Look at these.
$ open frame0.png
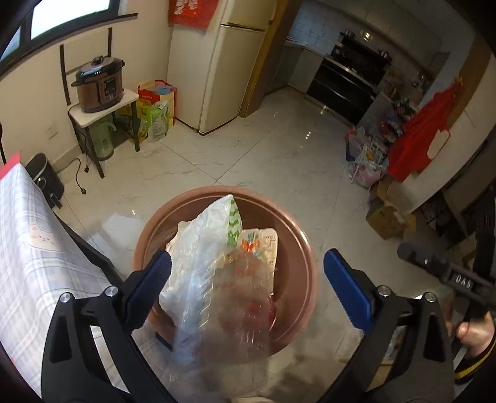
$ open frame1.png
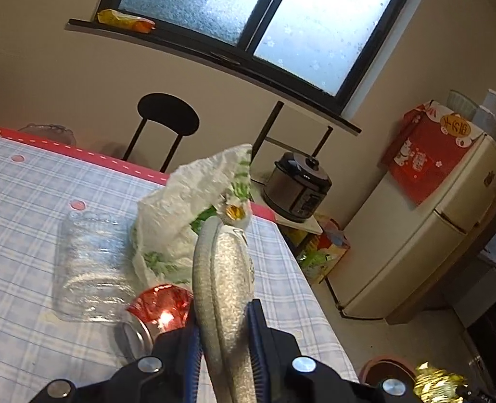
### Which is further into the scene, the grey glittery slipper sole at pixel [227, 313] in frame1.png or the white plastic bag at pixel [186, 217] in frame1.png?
Farther: the white plastic bag

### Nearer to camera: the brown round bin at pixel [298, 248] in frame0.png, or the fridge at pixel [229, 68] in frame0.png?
It's the brown round bin.

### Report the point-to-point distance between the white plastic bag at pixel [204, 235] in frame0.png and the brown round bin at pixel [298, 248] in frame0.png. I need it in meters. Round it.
Around 0.15 meters, point to point.

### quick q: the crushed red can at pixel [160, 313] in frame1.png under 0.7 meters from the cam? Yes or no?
Yes.

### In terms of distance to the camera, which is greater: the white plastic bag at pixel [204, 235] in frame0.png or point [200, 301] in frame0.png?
The white plastic bag at pixel [204, 235] in frame0.png sits farther back.

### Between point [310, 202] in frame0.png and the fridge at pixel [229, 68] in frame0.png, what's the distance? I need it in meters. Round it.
1.10 meters or so.

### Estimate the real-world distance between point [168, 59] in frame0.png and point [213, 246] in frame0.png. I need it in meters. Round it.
approx 1.65 meters

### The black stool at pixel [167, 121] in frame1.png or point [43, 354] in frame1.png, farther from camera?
The black stool at pixel [167, 121] in frame1.png is more distant.

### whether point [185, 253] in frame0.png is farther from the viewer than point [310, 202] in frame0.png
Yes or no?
No.

